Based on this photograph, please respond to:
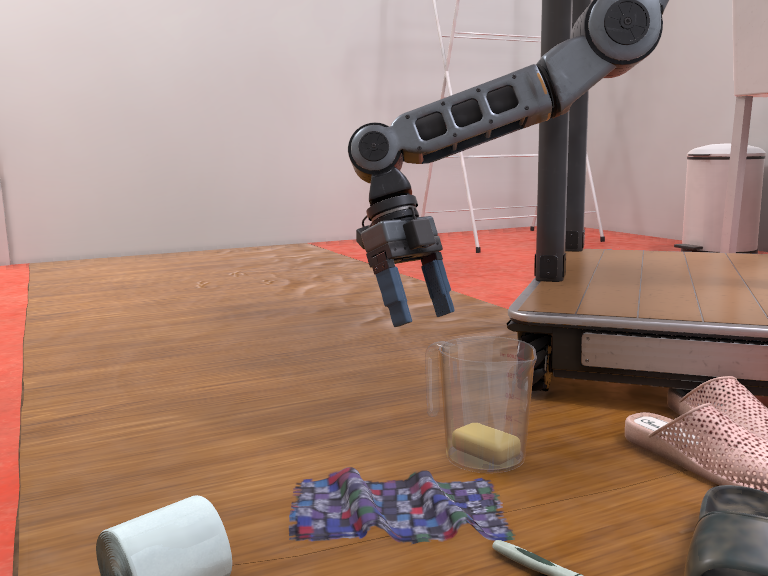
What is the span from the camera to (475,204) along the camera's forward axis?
341.6 cm

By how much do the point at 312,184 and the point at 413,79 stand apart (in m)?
0.659

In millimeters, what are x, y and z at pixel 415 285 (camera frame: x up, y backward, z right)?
(7, -2093, 92)

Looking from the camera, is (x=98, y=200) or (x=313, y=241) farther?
(x=313, y=241)

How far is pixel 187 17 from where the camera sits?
8.987ft

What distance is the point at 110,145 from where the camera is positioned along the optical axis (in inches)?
106.31

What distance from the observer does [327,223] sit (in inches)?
122.73

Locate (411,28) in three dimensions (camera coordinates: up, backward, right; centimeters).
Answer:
(113.1, -313.1, 12.0)

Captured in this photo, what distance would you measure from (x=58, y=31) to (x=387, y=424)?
2219mm

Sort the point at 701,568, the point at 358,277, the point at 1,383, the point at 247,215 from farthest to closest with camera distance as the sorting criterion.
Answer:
the point at 247,215, the point at 358,277, the point at 1,383, the point at 701,568

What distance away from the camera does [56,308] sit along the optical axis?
6.124 ft

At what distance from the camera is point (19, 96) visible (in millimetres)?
2548

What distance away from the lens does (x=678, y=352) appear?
3.420ft

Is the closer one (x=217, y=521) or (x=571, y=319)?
(x=217, y=521)

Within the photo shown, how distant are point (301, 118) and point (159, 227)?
28.87 inches

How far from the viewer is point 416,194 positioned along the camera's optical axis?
128.96 inches

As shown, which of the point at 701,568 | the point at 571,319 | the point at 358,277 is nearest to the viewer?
the point at 701,568

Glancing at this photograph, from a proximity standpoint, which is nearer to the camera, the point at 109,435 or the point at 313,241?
the point at 109,435

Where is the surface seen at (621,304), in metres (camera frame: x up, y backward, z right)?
(-0.027, -1.158, 0.383)

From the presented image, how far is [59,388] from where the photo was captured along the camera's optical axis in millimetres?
1230

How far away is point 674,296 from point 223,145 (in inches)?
82.56

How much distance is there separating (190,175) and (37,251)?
2.066 feet

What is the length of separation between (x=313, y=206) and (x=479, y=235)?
0.764 metres
